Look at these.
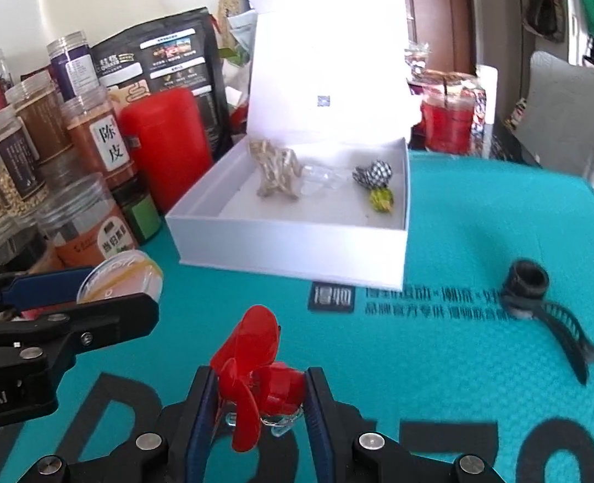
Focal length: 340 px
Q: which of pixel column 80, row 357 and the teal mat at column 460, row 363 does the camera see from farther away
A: pixel column 80, row 357
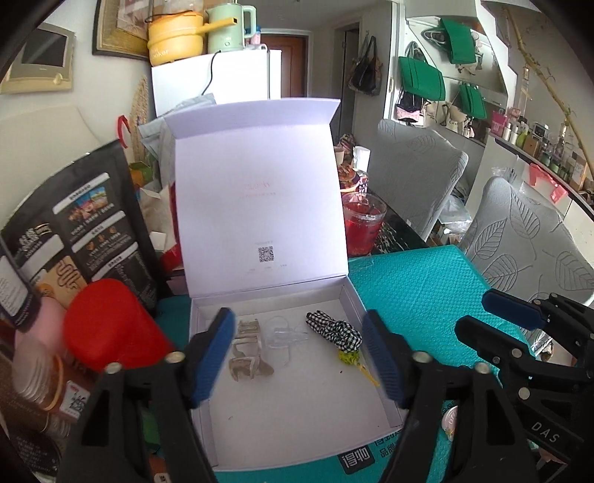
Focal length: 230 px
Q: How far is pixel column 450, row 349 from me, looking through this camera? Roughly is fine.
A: around 27 cm
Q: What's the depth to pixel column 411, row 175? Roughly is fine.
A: around 72 cm
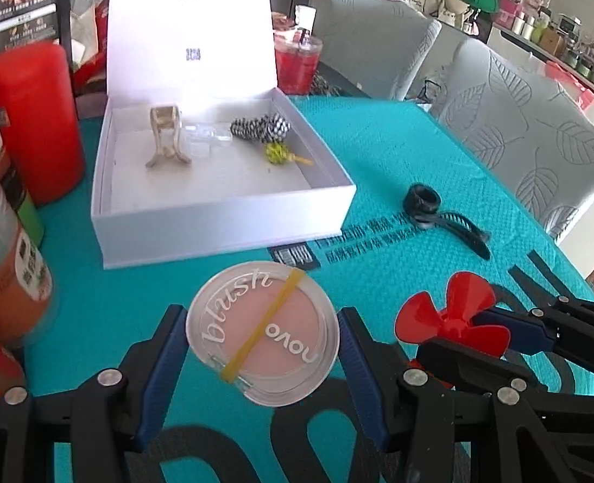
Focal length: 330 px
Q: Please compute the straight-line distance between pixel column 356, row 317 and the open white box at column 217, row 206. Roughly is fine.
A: around 16 cm
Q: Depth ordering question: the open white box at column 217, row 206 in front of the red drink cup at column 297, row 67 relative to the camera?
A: yes
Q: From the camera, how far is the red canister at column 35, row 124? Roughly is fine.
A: around 21 cm
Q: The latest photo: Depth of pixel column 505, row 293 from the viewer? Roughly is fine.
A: around 32 cm
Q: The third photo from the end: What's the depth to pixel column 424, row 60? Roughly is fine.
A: around 77 cm
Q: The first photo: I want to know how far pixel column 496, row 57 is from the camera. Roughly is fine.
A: around 256 cm
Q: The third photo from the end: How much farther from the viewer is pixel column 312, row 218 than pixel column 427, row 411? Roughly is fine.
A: around 18 cm
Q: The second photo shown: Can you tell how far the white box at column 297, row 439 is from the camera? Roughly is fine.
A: around 20 cm
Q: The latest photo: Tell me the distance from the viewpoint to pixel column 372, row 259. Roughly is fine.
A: around 31 cm
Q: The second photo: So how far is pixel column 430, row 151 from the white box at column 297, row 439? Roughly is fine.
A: around 86 cm
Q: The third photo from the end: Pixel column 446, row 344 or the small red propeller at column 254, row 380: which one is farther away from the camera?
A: pixel column 446, row 344
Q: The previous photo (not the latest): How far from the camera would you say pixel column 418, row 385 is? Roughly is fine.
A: around 6 cm
